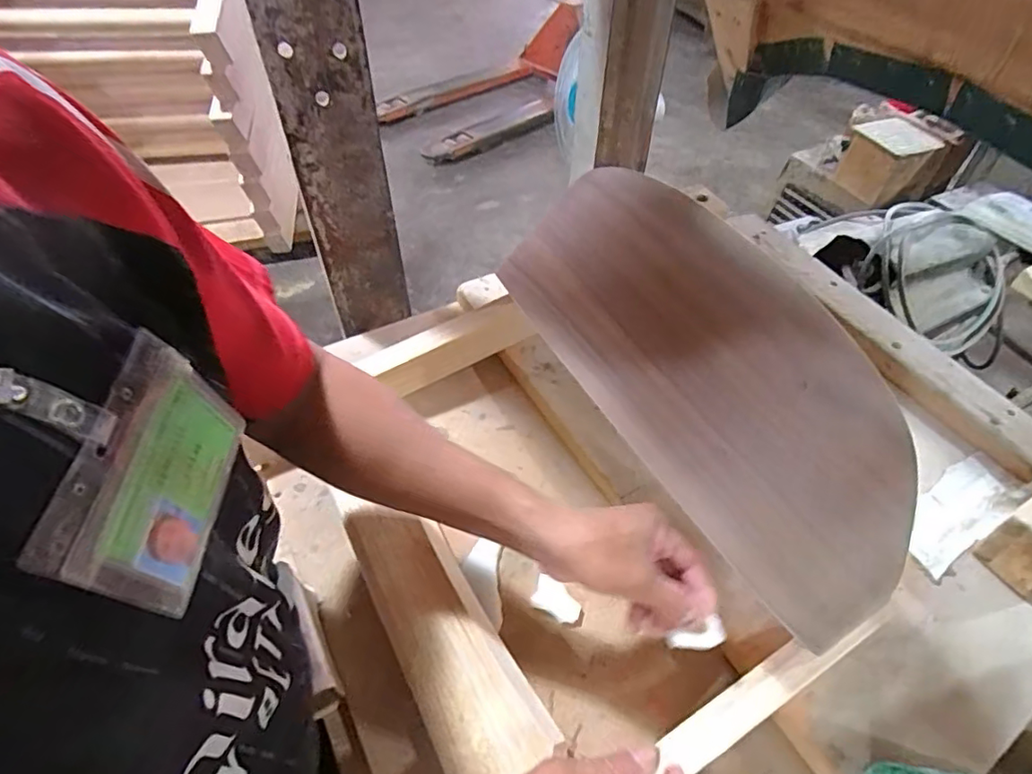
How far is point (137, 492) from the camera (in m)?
0.23
